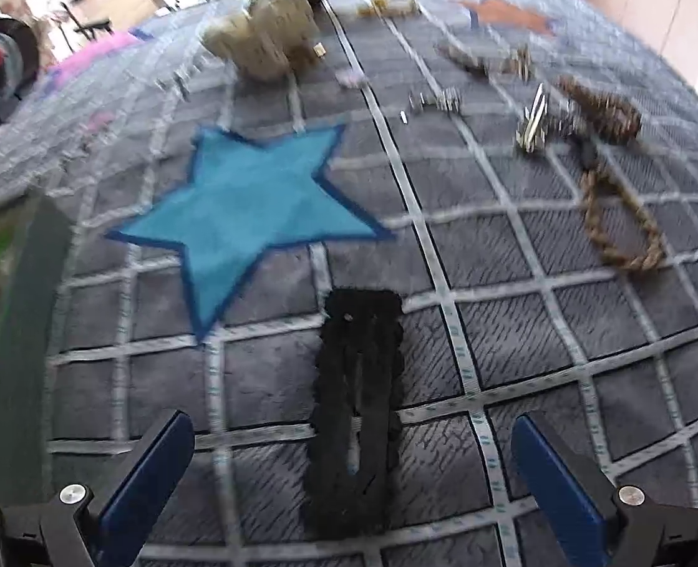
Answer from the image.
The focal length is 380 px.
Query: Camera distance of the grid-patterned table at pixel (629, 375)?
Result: 118 mm
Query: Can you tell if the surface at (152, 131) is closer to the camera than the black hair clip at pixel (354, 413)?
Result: No
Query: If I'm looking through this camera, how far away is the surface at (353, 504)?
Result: 105 mm
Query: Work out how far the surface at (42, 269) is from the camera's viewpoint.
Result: 143 mm
